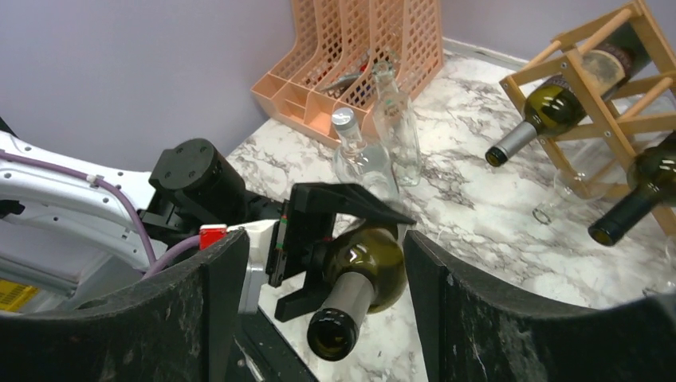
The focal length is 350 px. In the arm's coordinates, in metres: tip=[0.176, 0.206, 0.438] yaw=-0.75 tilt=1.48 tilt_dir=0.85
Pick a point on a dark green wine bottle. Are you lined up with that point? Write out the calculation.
Dark green wine bottle: at (651, 174)
Where the gripper would land if it went straight down: (424, 370)
Gap right in the picture: about 0.285 m
Gap up in the picture: about 0.162 m
Picture right, in the arm's axes = (cos(yaw), sin(yaw)) = (cos(-0.75), sin(-0.75)) = (0.732, -0.682)
Picture up, in the arm's axes = (-sin(yaw), cos(yaw)) = (0.682, 0.732)
Move = gap right * picture right + gap up * picture up = 0.285 * (0.732, -0.682) + 0.162 * (0.682, 0.732) = (0.319, -0.076) m
New position = tip + move = (0.176, 0.206) + (0.319, -0.076) = (0.495, 0.130) m
Length of the move = sqrt(0.319^2 + (-0.076)^2) = 0.328 m
Lined up (within 0.02 m)? 0.328 >= 0.02, so no
